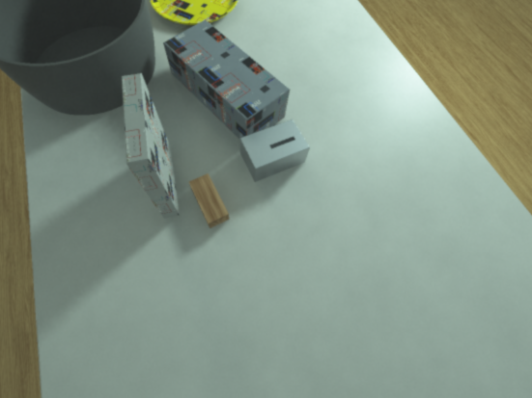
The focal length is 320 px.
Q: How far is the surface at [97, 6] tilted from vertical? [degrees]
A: 9
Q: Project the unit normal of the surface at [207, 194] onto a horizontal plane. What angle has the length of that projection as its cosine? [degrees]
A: 90
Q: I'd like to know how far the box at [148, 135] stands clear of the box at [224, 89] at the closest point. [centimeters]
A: 7
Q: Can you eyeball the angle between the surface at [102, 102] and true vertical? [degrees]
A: 11
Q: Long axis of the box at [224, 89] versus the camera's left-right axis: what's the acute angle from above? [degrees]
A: 47
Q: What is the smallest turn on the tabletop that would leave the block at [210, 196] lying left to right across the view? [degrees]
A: 62
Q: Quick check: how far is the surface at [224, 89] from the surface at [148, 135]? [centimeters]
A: 14
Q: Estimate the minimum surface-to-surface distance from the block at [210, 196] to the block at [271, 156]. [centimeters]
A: 4
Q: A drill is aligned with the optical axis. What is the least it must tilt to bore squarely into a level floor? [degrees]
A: 23
